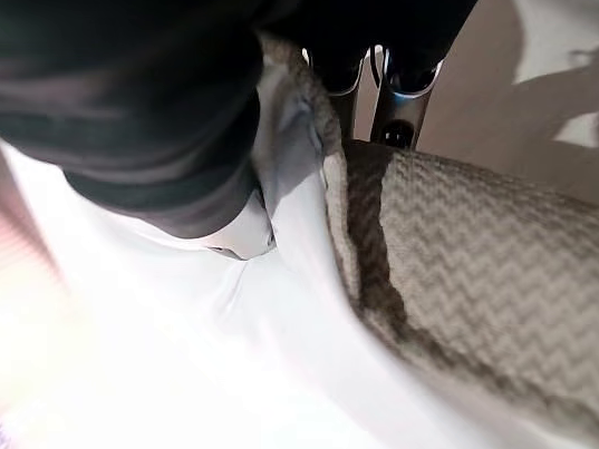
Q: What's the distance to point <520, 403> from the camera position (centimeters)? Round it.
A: It's roughly 7 cm from the lens.
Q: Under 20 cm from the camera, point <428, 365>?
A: yes
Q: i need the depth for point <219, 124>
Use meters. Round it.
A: The camera is 0.07 m from point <219, 124>.
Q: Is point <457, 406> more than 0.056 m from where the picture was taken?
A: yes
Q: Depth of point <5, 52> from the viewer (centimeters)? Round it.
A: Estimated at 4 cm.
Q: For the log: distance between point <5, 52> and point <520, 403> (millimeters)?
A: Roughly 104 mm in a straight line.
